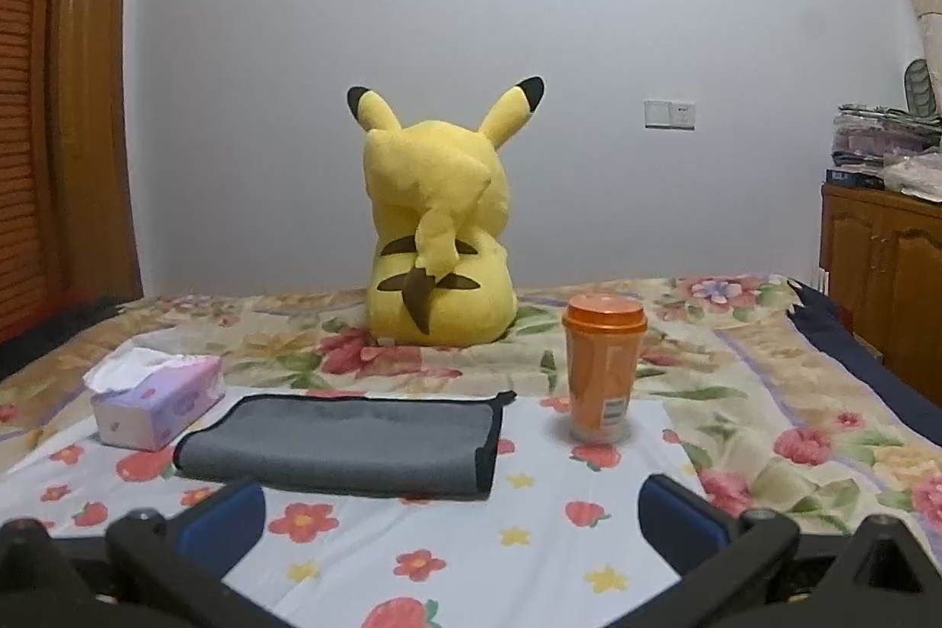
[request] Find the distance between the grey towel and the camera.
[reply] Approx. 51.4 cm
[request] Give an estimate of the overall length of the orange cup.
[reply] Approx. 14.5 cm
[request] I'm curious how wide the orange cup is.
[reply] Approx. 6.4 cm
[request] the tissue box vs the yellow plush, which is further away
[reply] The yellow plush
